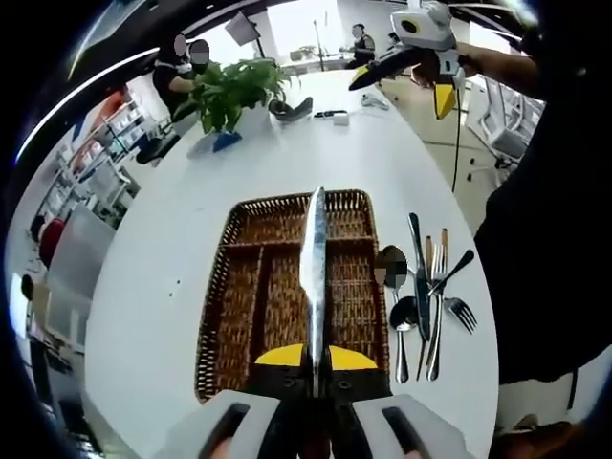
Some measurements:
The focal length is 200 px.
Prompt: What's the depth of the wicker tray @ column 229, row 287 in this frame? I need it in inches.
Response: I'd say 12.5 inches.

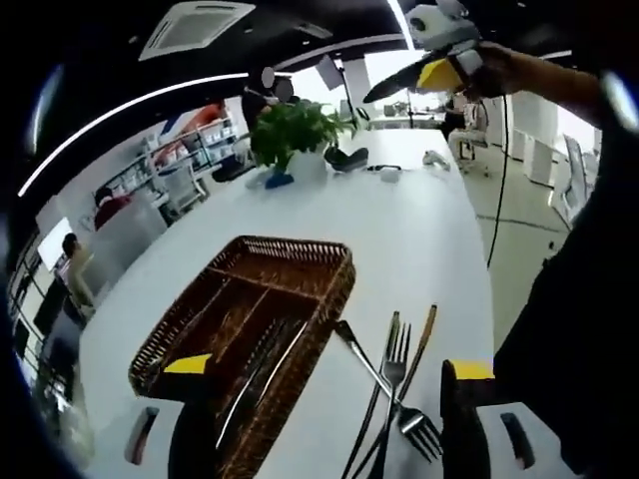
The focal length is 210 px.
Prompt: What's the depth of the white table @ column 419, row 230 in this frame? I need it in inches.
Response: I'd say 14.6 inches.

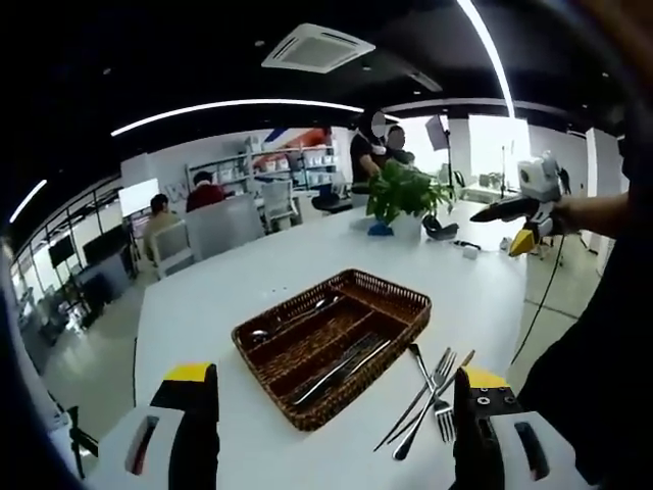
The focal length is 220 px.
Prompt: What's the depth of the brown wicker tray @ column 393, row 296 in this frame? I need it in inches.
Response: I'd say 19.4 inches.

